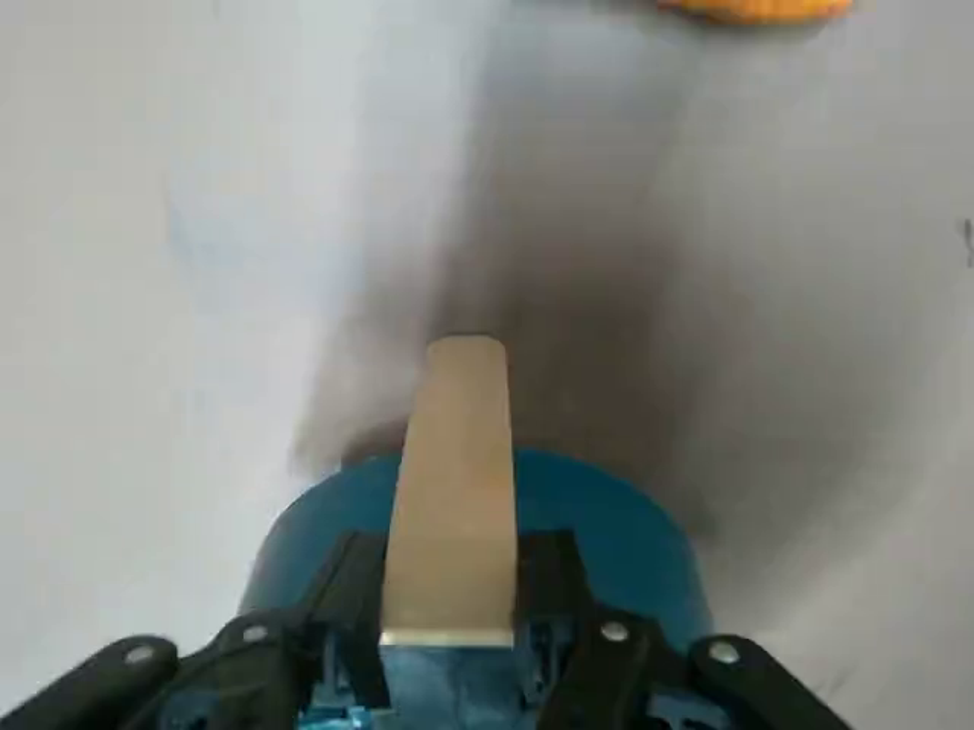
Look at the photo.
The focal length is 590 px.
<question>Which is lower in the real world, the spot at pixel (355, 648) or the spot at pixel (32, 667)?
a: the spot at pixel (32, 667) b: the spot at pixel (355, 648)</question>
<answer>a</answer>
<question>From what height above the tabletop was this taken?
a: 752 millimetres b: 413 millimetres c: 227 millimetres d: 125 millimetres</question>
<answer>c</answer>
